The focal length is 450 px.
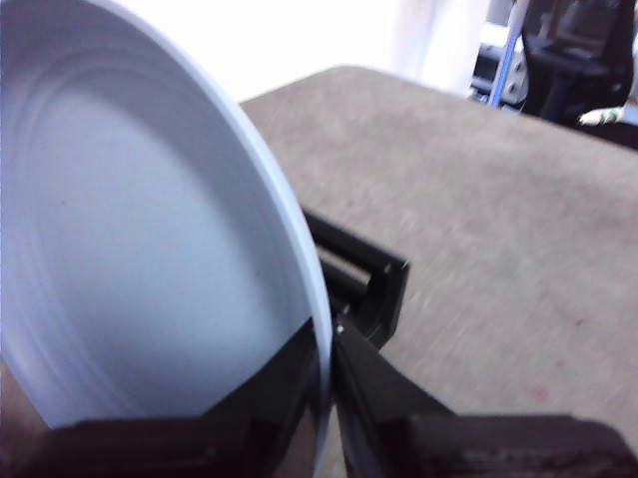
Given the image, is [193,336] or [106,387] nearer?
[193,336]

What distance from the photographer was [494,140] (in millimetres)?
637

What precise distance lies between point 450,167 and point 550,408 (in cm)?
33.2

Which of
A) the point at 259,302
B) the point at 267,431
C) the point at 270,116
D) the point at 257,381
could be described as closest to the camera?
the point at 267,431

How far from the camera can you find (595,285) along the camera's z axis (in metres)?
0.419

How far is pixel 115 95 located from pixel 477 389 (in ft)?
0.996

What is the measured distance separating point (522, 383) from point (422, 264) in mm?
138

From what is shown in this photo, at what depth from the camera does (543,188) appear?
545 millimetres

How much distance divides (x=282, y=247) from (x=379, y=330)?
236 millimetres

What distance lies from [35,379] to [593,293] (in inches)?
16.91

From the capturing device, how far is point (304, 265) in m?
0.104

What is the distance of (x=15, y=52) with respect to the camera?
0.147 m

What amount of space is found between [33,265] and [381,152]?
47.9 centimetres

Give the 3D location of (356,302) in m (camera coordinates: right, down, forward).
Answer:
(0.029, 0.049, 0.344)

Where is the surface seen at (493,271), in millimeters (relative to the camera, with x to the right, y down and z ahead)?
(166, 31, 429)

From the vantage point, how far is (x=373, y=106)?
0.712 meters

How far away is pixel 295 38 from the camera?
2.424ft

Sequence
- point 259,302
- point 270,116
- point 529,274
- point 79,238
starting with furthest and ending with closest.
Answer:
point 270,116
point 529,274
point 79,238
point 259,302

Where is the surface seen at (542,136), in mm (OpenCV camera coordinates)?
(323, -149, 653)

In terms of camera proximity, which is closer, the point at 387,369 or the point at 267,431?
the point at 267,431

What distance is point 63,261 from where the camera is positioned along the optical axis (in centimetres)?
17.7

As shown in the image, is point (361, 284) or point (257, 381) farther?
point (361, 284)

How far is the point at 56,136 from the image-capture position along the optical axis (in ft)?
0.517
